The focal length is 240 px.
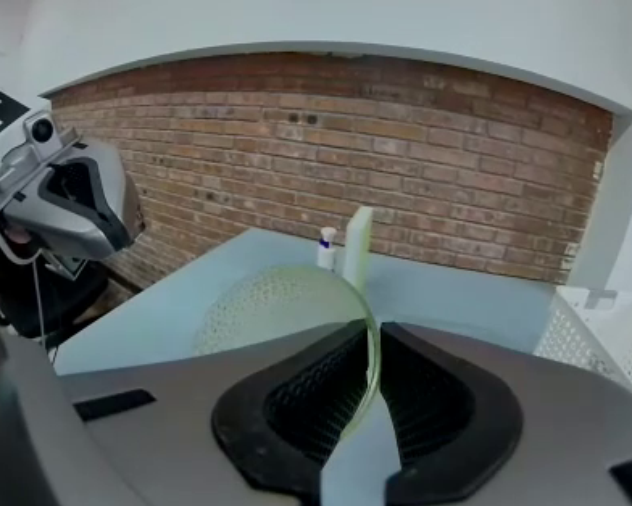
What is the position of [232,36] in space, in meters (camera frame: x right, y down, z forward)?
(-0.316, -0.682, 0.612)

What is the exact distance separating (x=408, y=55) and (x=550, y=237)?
0.80 meters

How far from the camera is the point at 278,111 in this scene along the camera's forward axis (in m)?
0.80

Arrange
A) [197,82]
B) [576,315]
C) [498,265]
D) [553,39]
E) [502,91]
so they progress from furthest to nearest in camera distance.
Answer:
[197,82] > [498,265] > [502,91] > [553,39] > [576,315]

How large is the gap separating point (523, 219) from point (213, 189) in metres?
1.24

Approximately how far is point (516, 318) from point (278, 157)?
95.0 cm

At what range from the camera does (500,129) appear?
553 mm

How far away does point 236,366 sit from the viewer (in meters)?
0.07

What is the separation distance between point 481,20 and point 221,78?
3.119ft

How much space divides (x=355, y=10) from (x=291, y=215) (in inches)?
28.61

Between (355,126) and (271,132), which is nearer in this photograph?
(355,126)

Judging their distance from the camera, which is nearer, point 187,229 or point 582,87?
point 582,87

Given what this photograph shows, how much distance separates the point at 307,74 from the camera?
2.327ft

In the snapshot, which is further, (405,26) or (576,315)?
(405,26)

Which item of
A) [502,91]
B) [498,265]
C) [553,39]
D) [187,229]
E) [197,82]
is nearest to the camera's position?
[553,39]

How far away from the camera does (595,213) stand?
19.58 inches

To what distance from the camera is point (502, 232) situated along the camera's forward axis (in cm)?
68.5

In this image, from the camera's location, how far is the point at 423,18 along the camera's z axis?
40.5 cm

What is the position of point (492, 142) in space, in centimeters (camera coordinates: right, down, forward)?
(55.0, -33.6, 58.1)

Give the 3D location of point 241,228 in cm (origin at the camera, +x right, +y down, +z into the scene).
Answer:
(-32.5, -10.1, 106.5)

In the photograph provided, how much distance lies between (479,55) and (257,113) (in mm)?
777

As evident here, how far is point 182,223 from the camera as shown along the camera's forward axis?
1.20 m

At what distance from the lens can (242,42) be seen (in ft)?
2.00
